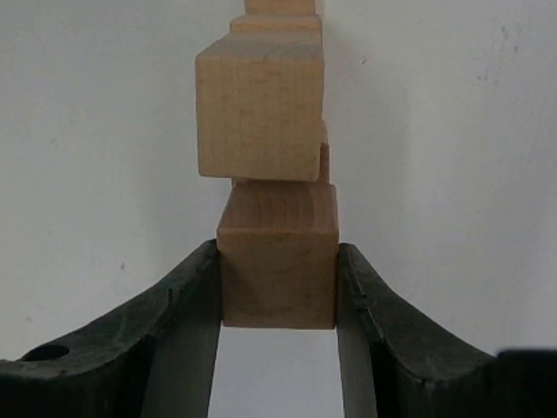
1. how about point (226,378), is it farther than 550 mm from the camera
no
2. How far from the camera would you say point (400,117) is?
261 mm
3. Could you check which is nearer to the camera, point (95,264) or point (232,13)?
point (232,13)
